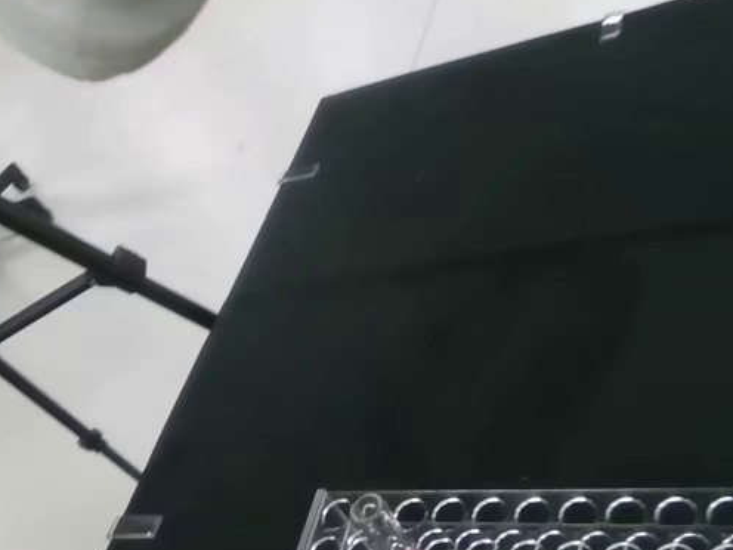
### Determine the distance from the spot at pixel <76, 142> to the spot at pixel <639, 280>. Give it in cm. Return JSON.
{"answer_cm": 272.3}

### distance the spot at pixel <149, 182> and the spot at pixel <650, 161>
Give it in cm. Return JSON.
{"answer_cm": 211.3}

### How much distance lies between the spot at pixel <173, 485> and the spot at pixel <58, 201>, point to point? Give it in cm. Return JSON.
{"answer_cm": 229.9}

